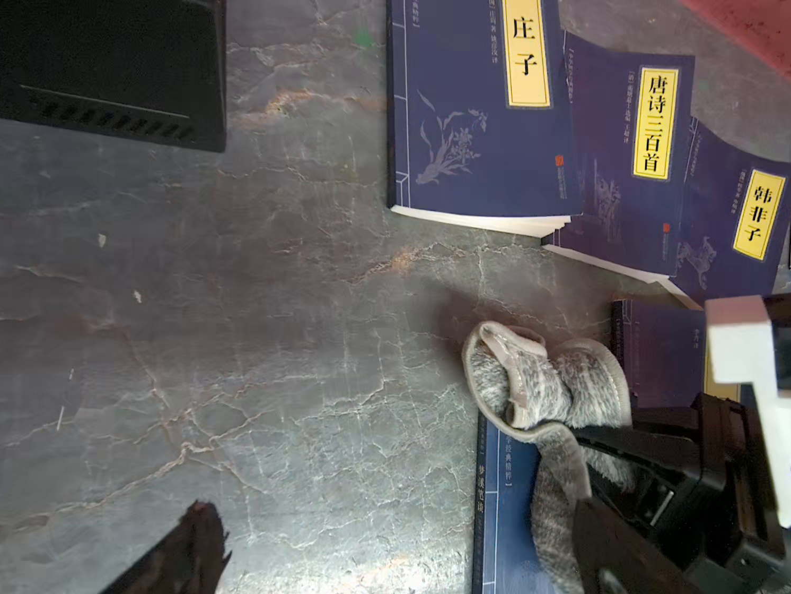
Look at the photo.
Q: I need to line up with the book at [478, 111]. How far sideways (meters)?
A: Right 0.06m.
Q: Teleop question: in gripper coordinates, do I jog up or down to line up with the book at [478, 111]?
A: Up.
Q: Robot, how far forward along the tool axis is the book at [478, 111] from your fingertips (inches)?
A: ~9in.
